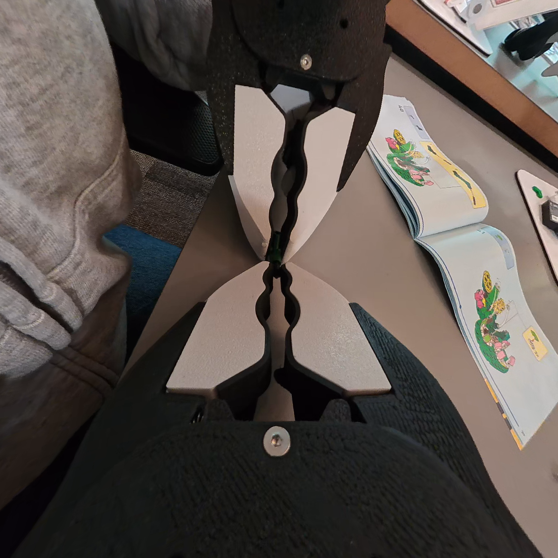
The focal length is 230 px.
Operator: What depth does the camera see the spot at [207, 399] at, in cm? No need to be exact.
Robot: 6 centimeters
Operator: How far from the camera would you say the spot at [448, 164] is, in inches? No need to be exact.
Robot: 11 inches
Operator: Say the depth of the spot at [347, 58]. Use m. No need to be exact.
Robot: 0.11 meters
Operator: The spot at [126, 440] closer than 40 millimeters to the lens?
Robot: No
